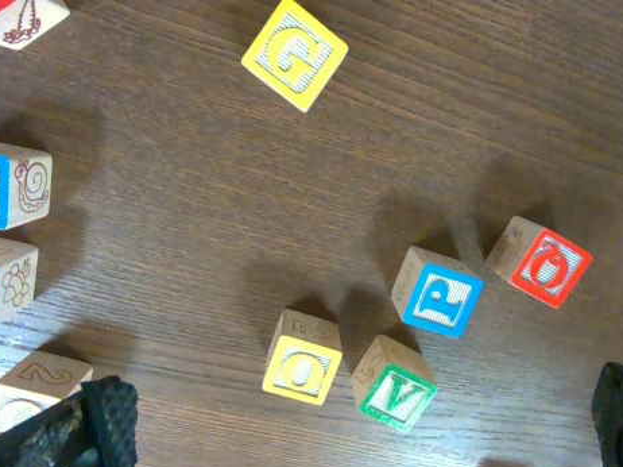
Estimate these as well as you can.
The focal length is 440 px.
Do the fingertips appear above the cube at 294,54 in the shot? No
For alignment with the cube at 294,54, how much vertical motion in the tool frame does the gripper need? 6.4 cm up
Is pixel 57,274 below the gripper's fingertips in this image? No
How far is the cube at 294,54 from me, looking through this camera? Roughly 16.8 cm
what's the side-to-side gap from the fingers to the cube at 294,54 2.1 cm to the left
